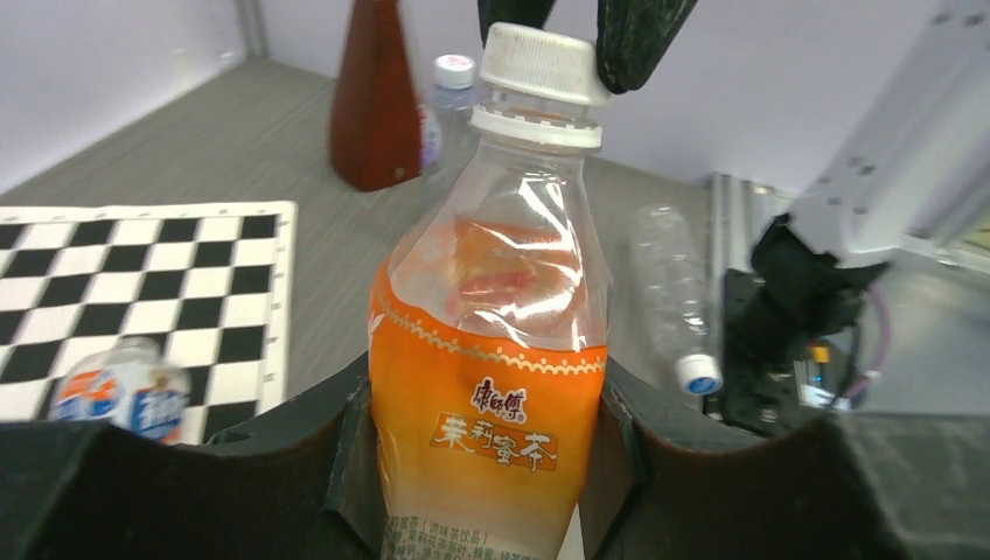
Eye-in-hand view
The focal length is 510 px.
Input: Next: the orange-labelled tea bottle located at <489, 309> or the small bottle located at <668, 267>, which is closer to the camera?
[1] the orange-labelled tea bottle [2] the small bottle
Output: [1]
Input: the white cap located at <699, 376>, width
[1] 3 cm [2] 7 cm
Output: [1]
Input: How wide should I open the fingers to get around the small bottle located at <668, 267>?
[1] 3 cm [2] 6 cm [3] 11 cm [4] 21 cm
Output: [2]
